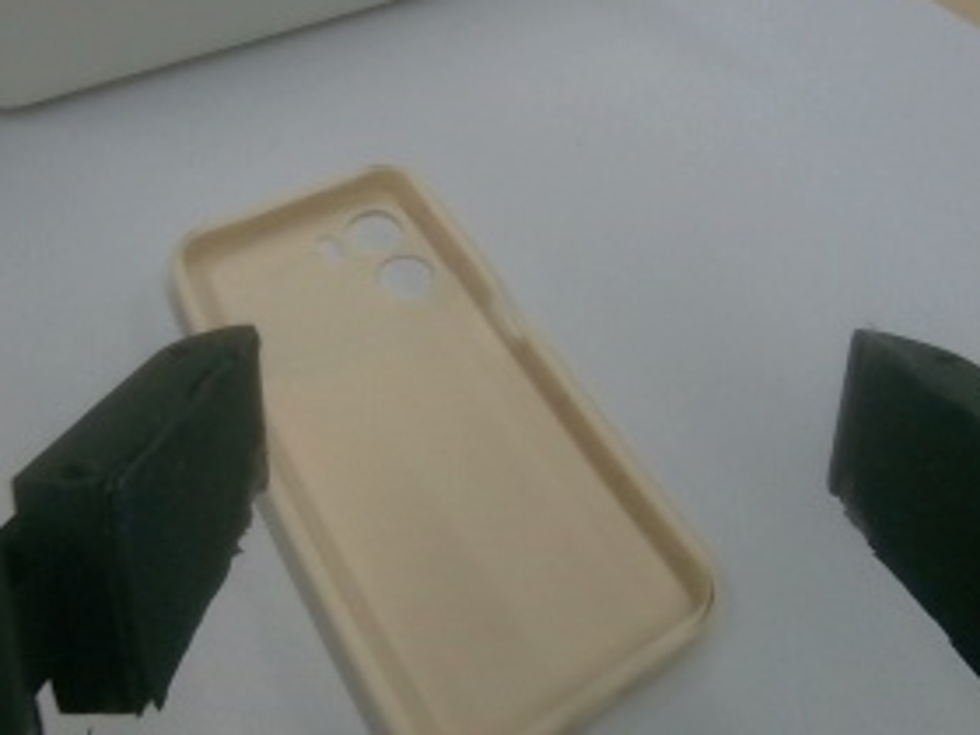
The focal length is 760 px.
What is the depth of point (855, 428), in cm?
9.4
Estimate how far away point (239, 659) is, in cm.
16.8
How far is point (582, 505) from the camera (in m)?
0.194
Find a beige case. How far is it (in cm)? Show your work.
Position in the image: (505, 575)
Edges: (278, 530), (573, 383)
Size in pixels = √((573 - 278)² + (530 - 383)²) = 330 px
True size ≈ 8.5 cm
Depth = focal length · true size / size in pixels = 760 · 8.5 / 330 = 19.6 cm
